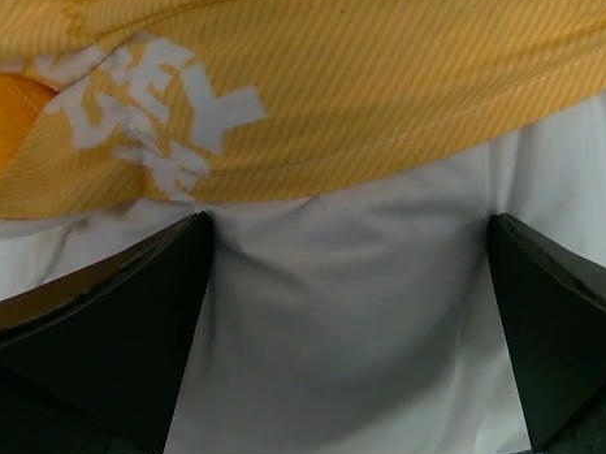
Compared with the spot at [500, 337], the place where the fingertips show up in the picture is higher.
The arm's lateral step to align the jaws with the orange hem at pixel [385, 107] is 1.0 centimeters to the right.
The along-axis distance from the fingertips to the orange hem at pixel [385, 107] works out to 0.7 centimeters.
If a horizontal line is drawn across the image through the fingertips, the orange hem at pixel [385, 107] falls above it.
